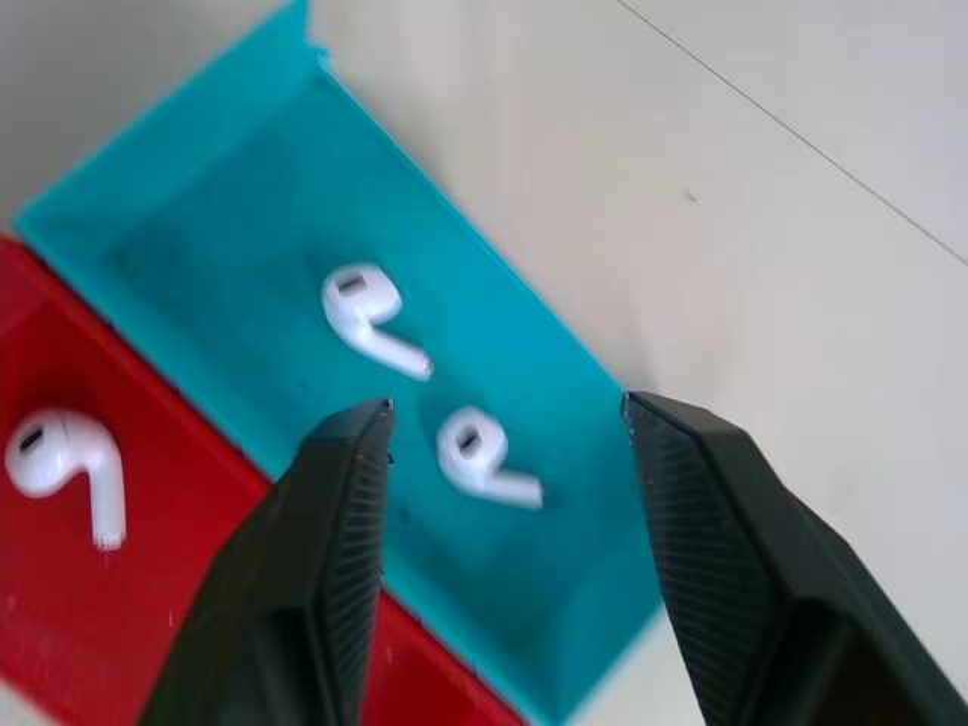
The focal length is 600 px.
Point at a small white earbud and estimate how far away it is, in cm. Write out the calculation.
Position in the image: (472, 439)
Edges: (449, 416), (510, 504)
Span in pixels = √((510 - 449)² + (504 - 416)²) = 107 px
Actual span ≈ 3.9 cm
Distance = focal length × actual span / span in pixels = 600 × 3.9 / 107 = 21.9 cm
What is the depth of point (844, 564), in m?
0.063
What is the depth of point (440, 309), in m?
0.220
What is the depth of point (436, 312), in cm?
21.9
